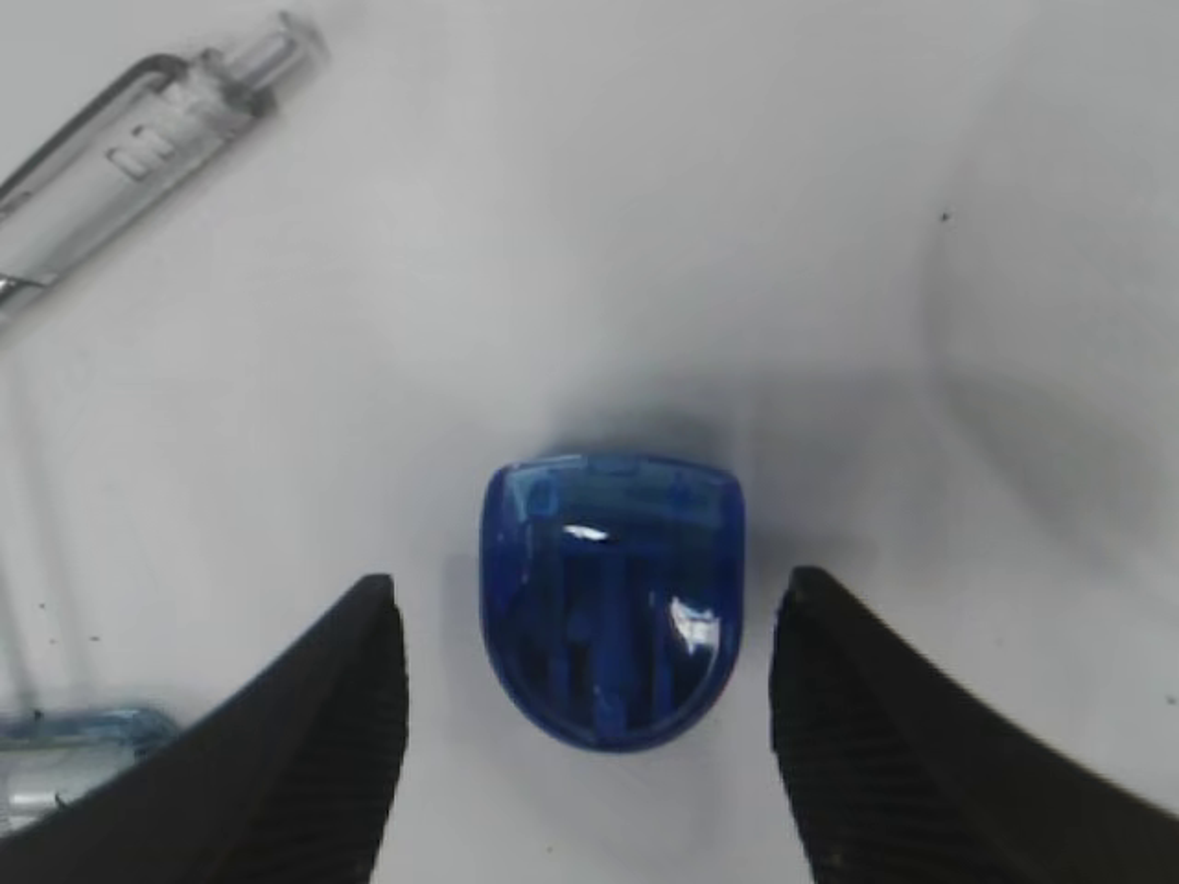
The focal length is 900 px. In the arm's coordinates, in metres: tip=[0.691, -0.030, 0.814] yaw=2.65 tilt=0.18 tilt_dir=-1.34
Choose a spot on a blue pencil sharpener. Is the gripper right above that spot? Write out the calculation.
Blue pencil sharpener: pixel (612, 553)
Spot straight below the gripper: (585, 590)
Gap right in the image ≈ 0.004 m
Gap up in the image ≈ 0.005 m
Image right, in the arm's axes = (cos(yaw), sin(yaw)) = (cos(2.65), sin(2.65)) = (-0.882, 0.472)
Image up, in the arm's axes = (-sin(yaw), cos(yaw)) = (-0.472, -0.882)
Move = gap right × image right + gap up × image up = 0.004 × (-0.882, 0.472) + 0.005 × (-0.472, -0.882) = (-0.006, -0.003) m
Target = tip + move = (0.691, -0.030) + (-0.006, -0.003) = (0.685, -0.033) m
Length of the move = √((-0.006)² + (-0.003)²) = 0.007 m
Lined up (within 0.02 m)? 0.007 < 0.02, so yes
